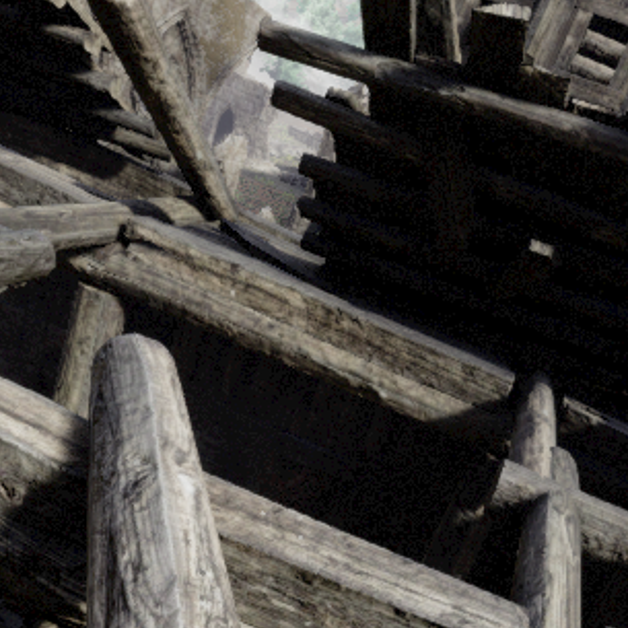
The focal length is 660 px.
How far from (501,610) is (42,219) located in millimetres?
5350

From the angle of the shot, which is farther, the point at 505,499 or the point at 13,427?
the point at 505,499

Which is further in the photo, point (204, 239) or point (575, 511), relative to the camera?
point (204, 239)

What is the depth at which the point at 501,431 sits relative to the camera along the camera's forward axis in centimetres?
654

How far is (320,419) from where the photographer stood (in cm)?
1015

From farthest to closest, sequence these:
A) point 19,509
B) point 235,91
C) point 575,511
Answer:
point 235,91 > point 575,511 > point 19,509

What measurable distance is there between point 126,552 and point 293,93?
15.0ft

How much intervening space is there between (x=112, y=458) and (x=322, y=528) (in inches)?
41.3

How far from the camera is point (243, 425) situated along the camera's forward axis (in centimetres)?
1059

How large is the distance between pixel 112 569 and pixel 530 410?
4435 millimetres

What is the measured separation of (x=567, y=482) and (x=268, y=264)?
412cm

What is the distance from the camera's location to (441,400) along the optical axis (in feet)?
21.9

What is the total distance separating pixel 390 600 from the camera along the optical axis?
9.27 ft

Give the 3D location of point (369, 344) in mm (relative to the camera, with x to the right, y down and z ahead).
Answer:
(609, 345, 6819)

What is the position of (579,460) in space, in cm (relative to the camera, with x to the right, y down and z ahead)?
(275, 151, 633)

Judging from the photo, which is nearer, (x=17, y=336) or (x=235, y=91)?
(x=17, y=336)

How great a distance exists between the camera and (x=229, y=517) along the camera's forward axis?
3.11m

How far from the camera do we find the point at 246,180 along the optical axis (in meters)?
48.4

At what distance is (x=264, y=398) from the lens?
34.1 feet

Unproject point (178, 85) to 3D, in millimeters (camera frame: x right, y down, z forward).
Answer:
(-1247, -2183, 7179)

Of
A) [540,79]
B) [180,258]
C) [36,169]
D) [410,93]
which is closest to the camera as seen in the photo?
[540,79]

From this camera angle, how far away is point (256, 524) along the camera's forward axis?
3116mm

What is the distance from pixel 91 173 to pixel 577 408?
24.9 feet
